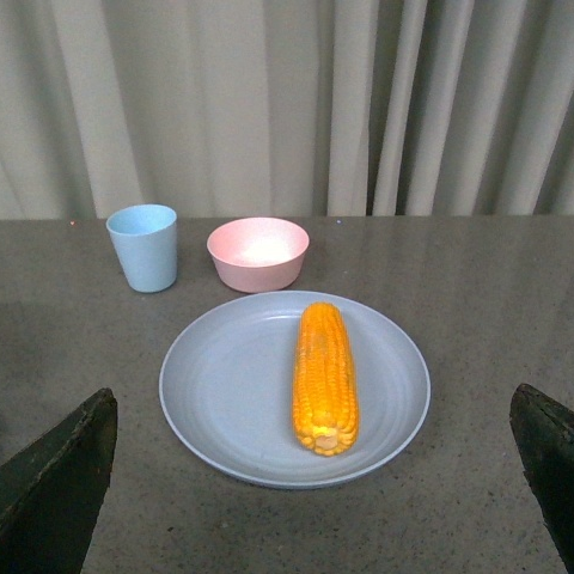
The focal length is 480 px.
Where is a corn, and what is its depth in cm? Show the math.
Location: (323, 377)
Edge pixels: (293, 379), (354, 379)
Apparent size = 354 - 293 = 61 px
Actual size ≈ 4.7 cm
Depth = focal length · actual size / apparent size = 480 · 4.7 / 61 = 37.0 cm
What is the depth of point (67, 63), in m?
0.586
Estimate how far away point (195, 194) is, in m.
0.729
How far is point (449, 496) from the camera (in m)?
0.331
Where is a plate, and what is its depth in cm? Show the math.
Location: (226, 383)
Edge pixels: (159, 389), (432, 389)
Apparent size = 432 - 159 = 273 px
Actual size ≈ 21.8 cm
Depth = focal length · actual size / apparent size = 480 · 21.8 / 273 = 38.3 cm
